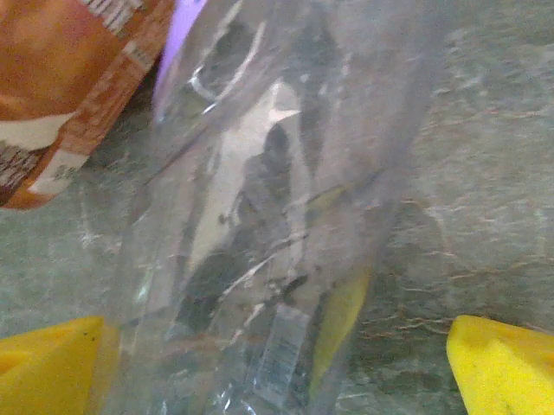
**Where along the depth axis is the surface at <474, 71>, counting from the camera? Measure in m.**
About 0.092 metres.

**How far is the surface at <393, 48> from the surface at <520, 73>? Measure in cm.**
It comes to 3.4 centimetres.

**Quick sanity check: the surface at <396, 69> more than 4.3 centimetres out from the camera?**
yep

